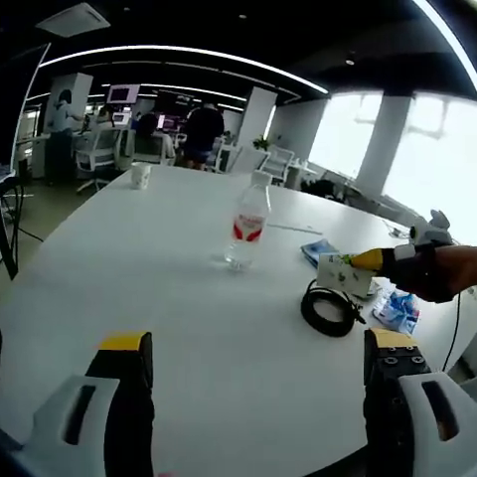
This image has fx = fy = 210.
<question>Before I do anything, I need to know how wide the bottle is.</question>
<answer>about 4.9 centimetres</answer>
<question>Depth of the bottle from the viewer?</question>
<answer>about 32.5 centimetres</answer>
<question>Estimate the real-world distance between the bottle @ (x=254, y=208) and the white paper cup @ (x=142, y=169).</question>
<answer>about 47.0 centimetres</answer>
